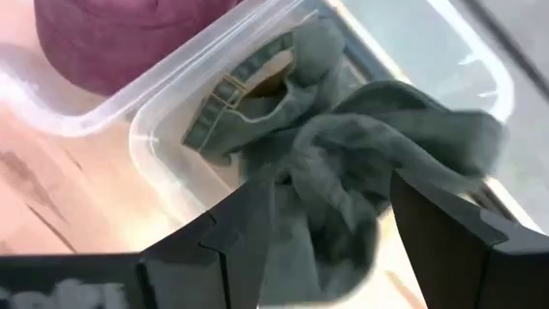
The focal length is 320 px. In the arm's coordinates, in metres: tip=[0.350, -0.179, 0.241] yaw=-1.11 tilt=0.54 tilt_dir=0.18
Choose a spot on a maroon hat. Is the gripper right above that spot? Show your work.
Maroon hat: at (121, 9)
Where the gripper would land: (307, 184)
Gap right in the image ≈ -0.118 m
Gap up in the image ≈ 0.112 m
Image right, in the arm's axes = (cos(yaw), sin(yaw)) = (cos(-1.11), sin(-1.11)) = (0.445, -0.896)
Image up, in the arm's axes = (-sin(yaw), cos(yaw)) = (0.896, 0.445)
Move = gap right × image right + gap up × image up = -0.118 × (0.445, -0.896) + 0.112 × (0.896, 0.445) = (0.048, 0.156) m
Target = tip + move = (0.350, -0.179) + (0.048, 0.156) = (0.398, -0.023) m
Distance to move = √(0.048² + 0.156²) = 0.163 m
Lined up (within 0.02 m)? 0.163 ≥ 0.02, so no
